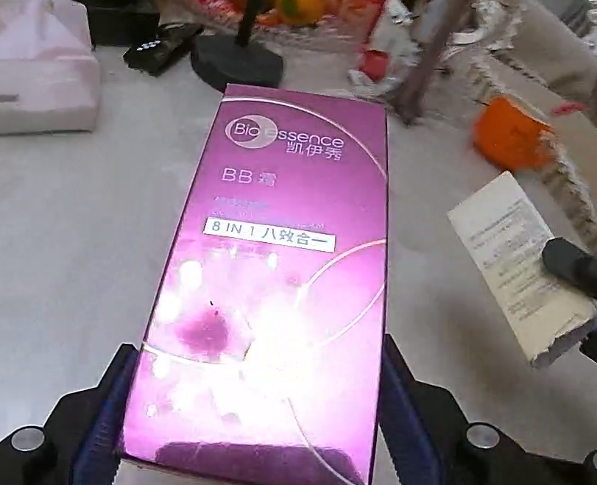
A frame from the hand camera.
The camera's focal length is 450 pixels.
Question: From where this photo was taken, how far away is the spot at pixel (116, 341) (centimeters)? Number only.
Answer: 20

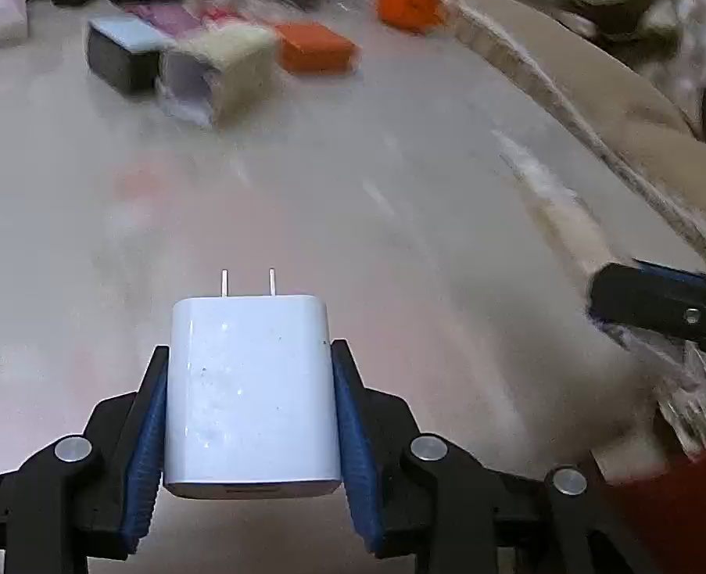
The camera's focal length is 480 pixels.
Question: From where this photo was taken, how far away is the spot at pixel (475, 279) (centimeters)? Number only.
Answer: 25

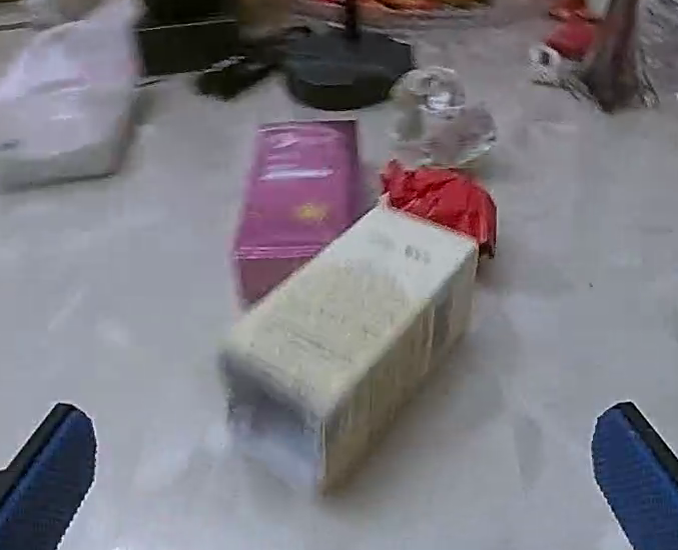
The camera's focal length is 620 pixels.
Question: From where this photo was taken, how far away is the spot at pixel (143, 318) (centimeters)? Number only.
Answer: 26

